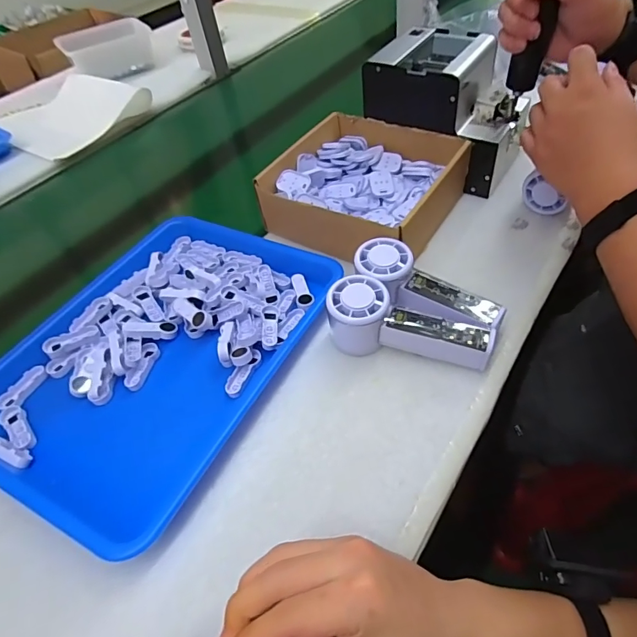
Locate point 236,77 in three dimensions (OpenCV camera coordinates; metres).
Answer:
(-0.171, -0.509, 0.976)

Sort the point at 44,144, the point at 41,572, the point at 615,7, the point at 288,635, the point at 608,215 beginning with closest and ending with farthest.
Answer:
the point at 288,635 < the point at 41,572 < the point at 608,215 < the point at 615,7 < the point at 44,144

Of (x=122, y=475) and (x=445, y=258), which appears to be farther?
(x=445, y=258)

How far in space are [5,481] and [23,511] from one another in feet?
0.117

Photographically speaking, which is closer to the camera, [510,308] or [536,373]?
[510,308]

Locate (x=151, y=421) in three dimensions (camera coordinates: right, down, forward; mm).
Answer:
(-157, 98, 424)

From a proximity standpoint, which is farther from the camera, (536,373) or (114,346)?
(536,373)

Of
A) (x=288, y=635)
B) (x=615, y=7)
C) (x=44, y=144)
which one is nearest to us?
(x=288, y=635)

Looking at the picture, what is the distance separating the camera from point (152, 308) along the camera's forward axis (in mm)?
494

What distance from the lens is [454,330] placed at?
0.387 m

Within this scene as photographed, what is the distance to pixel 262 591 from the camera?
0.247 metres

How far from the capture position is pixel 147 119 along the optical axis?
32.72 inches

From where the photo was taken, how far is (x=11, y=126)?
0.802 metres

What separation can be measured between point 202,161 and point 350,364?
0.782m

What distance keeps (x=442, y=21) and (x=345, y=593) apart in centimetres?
66.6

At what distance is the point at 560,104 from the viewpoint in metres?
0.408

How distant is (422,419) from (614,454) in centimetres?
25.4

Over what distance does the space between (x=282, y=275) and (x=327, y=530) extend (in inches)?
10.82

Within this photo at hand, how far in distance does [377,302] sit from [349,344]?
5.2 centimetres

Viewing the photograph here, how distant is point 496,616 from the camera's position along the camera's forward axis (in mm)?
251

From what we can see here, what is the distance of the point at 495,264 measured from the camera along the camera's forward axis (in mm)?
490

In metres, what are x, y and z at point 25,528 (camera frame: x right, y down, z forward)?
(-0.223, 0.161, 0.346)

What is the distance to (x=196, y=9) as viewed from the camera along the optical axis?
33.68 inches
